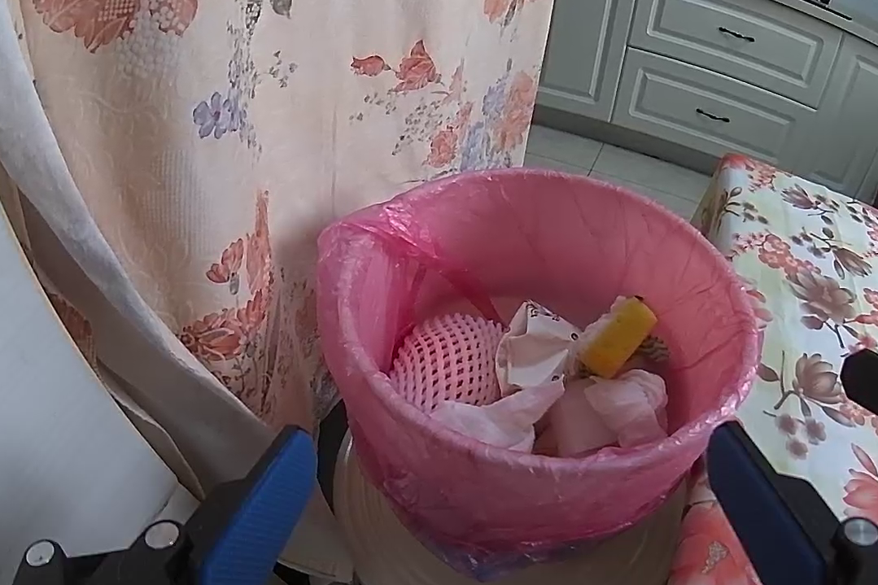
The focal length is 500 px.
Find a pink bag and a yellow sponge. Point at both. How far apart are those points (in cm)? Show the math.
Pink bag: at (489, 240), depth ~ 38.3 cm
Yellow sponge: at (629, 320), depth ~ 32.1 cm
Offset in the image plane ~ 11.0 cm
Depth offset = 38.3 - 32.1 = 6.2 cm
Straight-line distance = sqrt(offset in the image plane**2 + depth offset**2) = sqrt(11.0**2 + 6.2**2) = 12.6 cm
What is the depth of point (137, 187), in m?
0.163
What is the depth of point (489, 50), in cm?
51.0
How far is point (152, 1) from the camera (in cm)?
12.7
